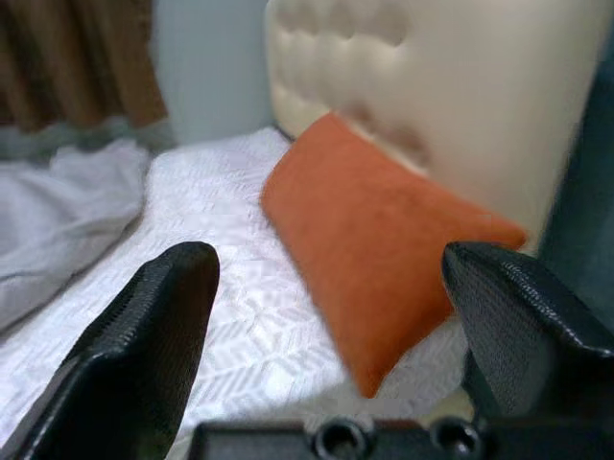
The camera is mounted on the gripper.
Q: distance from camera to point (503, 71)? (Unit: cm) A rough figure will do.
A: 40 cm
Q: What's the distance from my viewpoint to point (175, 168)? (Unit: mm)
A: 1044 mm
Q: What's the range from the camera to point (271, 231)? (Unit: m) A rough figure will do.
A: 0.73 m
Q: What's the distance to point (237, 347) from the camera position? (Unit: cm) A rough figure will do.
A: 50 cm
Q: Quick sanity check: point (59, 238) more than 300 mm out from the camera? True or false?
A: True
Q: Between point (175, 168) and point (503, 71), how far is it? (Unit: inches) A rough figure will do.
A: 33 in
